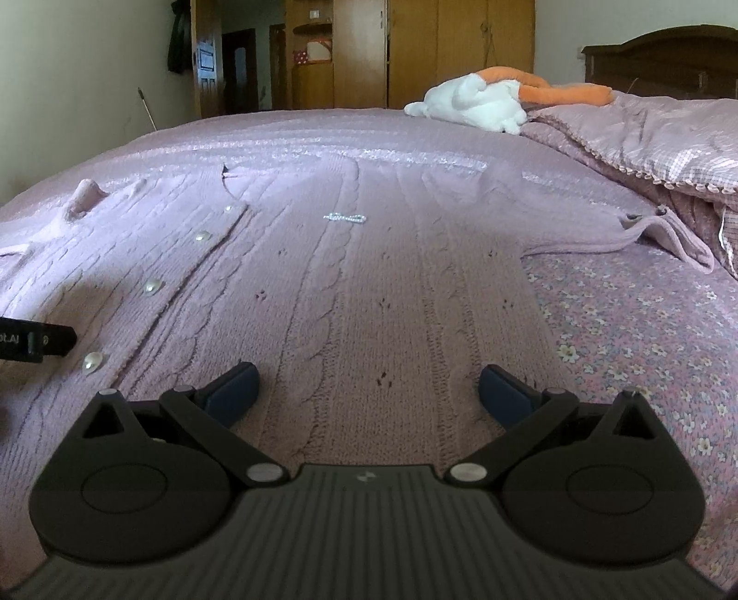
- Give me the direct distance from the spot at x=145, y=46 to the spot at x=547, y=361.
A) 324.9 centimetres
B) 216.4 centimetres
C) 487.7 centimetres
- A
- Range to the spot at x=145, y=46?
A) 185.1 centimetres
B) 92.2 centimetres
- A
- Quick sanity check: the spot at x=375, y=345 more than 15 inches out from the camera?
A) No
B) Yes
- A
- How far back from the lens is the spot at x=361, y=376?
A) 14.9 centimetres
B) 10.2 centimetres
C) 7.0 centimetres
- A
